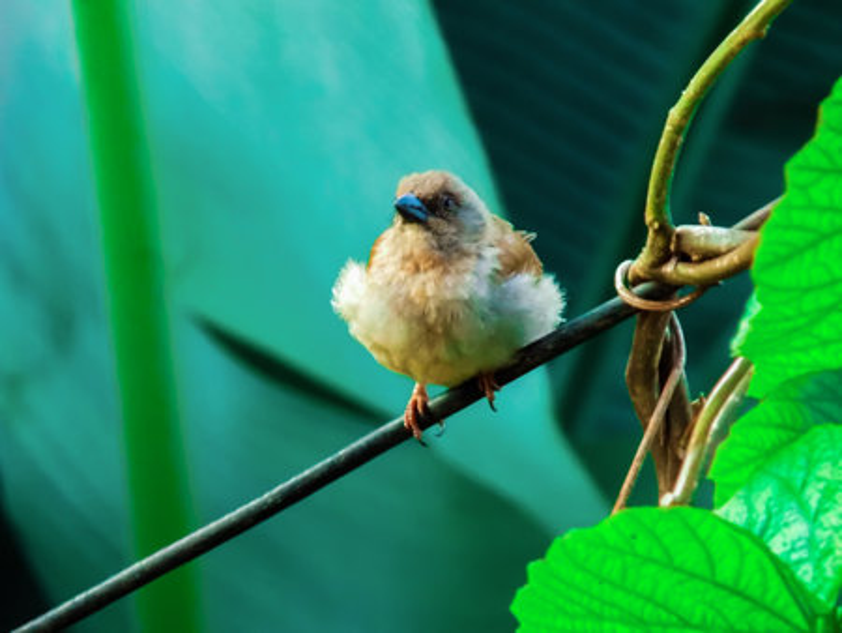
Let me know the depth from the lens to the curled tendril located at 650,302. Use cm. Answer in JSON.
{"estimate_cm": 41.6}
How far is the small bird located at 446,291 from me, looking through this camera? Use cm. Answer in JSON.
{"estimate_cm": 56.8}
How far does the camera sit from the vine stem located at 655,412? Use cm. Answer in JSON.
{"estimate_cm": 43.2}
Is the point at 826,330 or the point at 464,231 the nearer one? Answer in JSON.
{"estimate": "point at 826,330"}
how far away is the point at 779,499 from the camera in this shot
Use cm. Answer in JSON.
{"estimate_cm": 37.5}
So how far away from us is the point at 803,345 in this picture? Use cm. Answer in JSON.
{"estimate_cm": 38.0}
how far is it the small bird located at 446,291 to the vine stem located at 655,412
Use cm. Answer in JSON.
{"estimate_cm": 14.9}
